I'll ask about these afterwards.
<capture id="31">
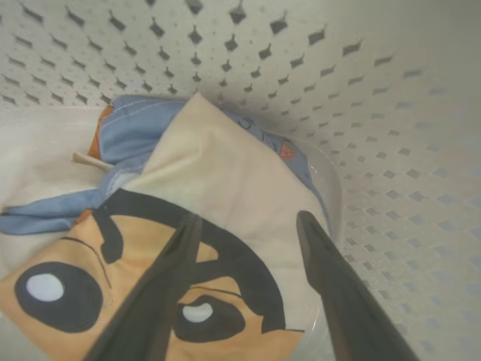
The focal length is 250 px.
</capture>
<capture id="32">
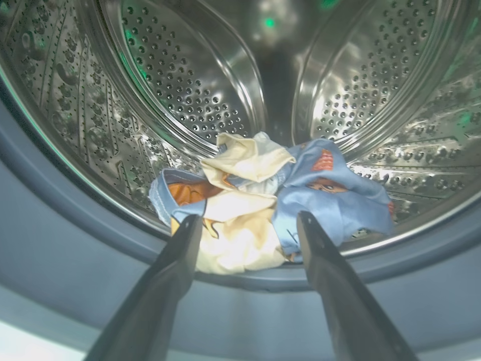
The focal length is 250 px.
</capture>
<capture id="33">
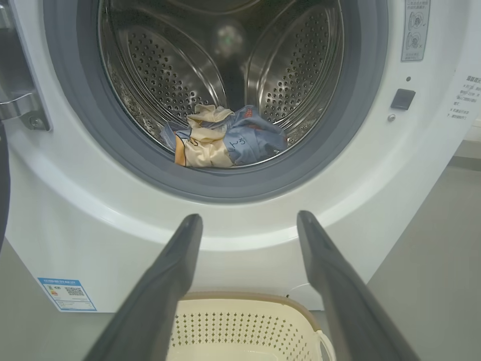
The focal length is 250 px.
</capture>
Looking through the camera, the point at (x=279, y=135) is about 15.9 in away.
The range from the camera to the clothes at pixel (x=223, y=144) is 14.7 in.
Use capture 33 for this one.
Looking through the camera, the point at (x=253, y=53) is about 22.4 in away.
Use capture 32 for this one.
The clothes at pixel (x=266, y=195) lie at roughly 7.2 in from the camera.
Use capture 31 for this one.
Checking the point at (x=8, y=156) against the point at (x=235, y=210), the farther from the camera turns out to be the point at (x=8, y=156).
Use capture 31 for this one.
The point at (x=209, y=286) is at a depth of 4.9 in.
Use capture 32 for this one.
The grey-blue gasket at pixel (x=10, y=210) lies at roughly 4.4 in from the camera.
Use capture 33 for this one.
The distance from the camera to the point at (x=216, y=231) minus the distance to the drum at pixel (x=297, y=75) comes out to -8.9 in.
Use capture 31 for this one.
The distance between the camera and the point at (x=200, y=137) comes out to 4.4 in.
